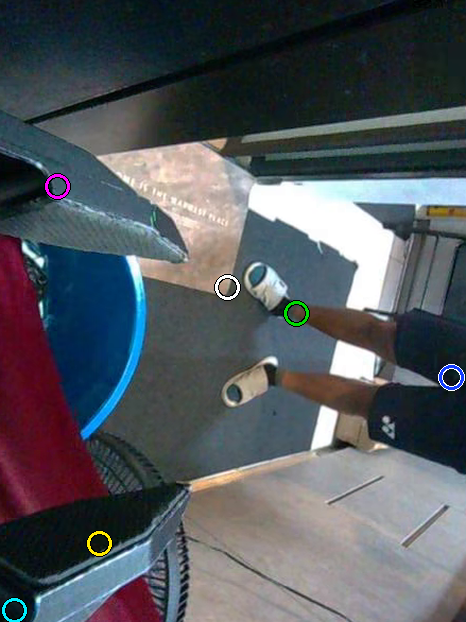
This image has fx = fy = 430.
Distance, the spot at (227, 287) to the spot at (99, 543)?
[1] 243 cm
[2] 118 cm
2

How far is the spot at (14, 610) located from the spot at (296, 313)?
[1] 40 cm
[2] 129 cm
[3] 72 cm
2

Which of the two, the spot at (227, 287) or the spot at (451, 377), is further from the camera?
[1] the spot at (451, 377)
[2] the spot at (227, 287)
2

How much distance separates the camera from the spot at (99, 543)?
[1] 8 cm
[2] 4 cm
1

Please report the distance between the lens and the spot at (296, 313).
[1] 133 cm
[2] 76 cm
1

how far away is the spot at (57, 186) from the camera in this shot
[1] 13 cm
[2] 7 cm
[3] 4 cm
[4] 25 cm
2

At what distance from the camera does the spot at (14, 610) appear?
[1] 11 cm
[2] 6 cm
2

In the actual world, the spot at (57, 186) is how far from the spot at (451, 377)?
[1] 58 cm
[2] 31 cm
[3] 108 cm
3

